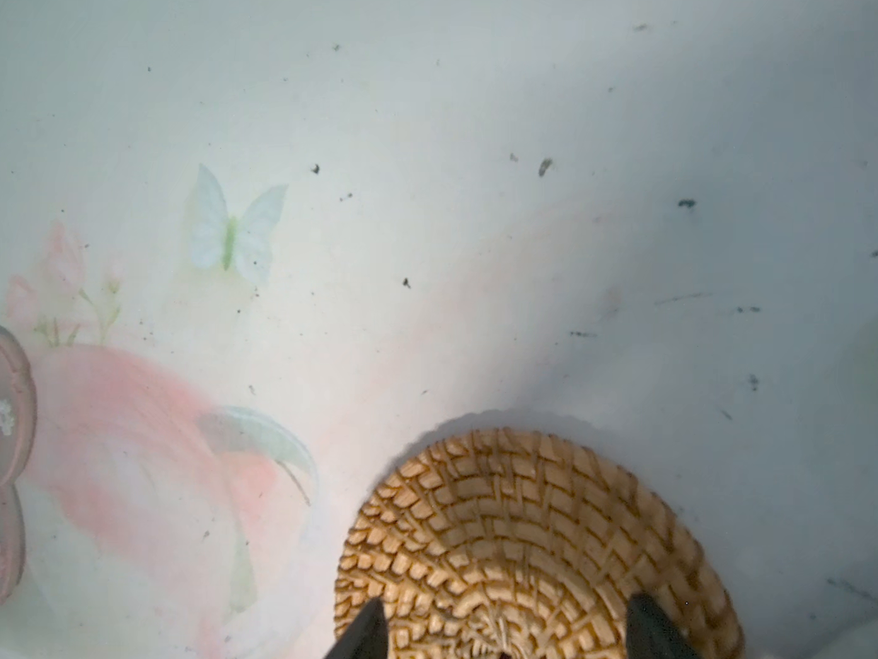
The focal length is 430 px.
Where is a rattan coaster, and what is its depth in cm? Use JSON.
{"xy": [527, 543], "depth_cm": 10.3}
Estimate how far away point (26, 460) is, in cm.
18.7
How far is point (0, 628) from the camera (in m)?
0.202
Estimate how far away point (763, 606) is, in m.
0.091
